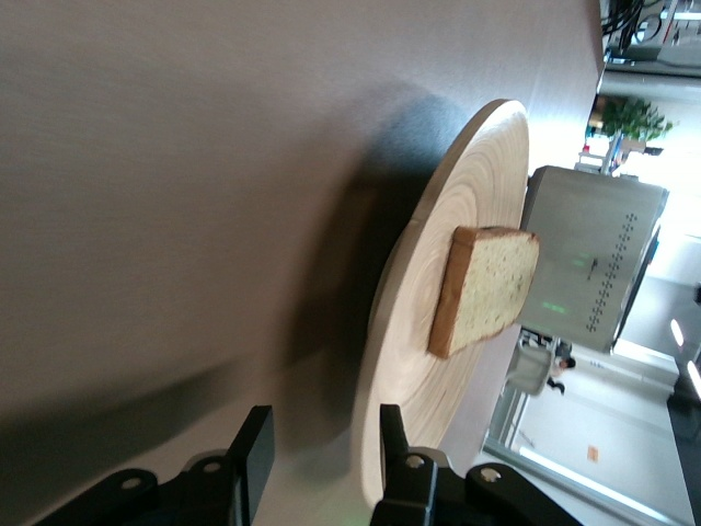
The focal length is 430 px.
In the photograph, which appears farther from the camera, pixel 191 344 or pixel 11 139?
pixel 191 344

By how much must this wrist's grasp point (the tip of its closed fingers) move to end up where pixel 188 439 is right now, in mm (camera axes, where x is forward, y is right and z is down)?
(5, -56, 7)

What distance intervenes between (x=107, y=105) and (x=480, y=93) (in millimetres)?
307

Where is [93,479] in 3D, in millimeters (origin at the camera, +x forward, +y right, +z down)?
(136, -84, 68)

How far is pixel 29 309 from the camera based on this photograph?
105mm

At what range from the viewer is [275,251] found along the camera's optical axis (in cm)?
18.1

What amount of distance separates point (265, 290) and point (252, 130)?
0.067m

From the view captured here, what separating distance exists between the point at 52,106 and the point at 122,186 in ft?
0.081

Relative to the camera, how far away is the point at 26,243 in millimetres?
100

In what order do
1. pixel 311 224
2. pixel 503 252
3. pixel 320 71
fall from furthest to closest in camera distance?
1. pixel 503 252
2. pixel 311 224
3. pixel 320 71

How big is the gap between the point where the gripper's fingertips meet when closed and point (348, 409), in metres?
0.145

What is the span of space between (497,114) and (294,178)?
150mm

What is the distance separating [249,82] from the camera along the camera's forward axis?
5.60 inches

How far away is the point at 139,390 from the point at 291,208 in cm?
9.0

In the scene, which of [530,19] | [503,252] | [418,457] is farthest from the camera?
[530,19]

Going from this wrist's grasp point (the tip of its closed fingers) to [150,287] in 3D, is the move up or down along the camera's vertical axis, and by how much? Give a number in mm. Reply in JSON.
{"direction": "up", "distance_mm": 56}

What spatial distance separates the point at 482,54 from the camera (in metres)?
0.323

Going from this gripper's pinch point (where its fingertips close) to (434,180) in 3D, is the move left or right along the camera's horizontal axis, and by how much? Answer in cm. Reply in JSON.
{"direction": "right", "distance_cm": 5.2}

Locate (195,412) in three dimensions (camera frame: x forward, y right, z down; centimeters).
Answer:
(16.8, -6.3, 5.7)

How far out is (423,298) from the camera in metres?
0.304

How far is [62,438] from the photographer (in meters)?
0.123

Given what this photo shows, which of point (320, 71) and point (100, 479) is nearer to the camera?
point (100, 479)

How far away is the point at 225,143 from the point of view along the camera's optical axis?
14.1cm

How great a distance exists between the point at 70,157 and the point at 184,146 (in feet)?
0.108

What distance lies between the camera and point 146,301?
134mm

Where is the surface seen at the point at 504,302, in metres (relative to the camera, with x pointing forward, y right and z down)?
(0.409, 0.145, 0.034)

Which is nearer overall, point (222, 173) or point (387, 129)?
point (222, 173)
